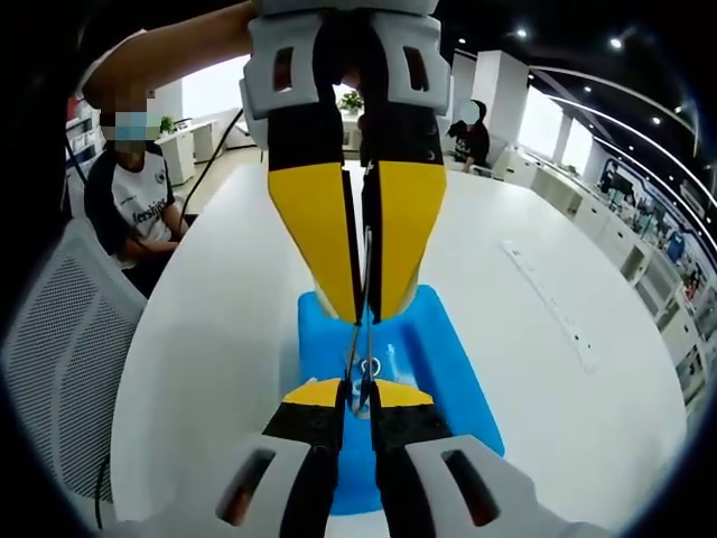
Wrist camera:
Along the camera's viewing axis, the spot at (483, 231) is 425 mm out.
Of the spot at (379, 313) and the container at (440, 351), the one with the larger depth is the container at (440, 351).
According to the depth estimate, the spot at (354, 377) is 190 mm from the camera.
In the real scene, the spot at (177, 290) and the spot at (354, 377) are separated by 244 mm, point to point.
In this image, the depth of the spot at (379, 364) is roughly 201 mm.
